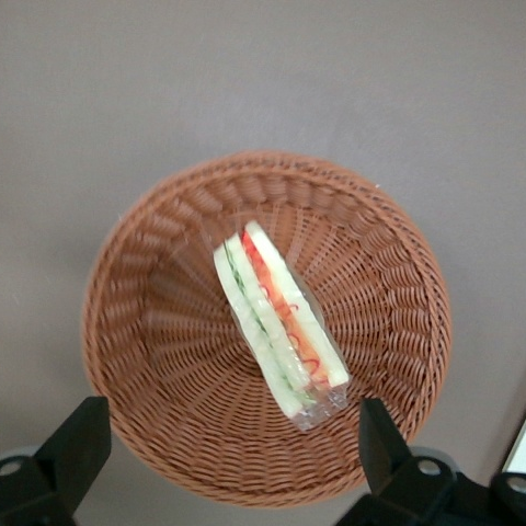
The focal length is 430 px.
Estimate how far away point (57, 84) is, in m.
0.361
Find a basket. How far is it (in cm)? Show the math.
Position in the image: (156, 361)
Opposite edges: (130, 447), (399, 210)
Size in pixels = √((399 - 130)² + (447 - 210)²) = 359 px
Actual size ≈ 28.9 cm
Distance from the camera = focal length × actual size / size in pixels = 430 × 28.9 / 359 = 34.6 cm
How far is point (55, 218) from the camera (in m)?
0.377
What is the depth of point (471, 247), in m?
0.378
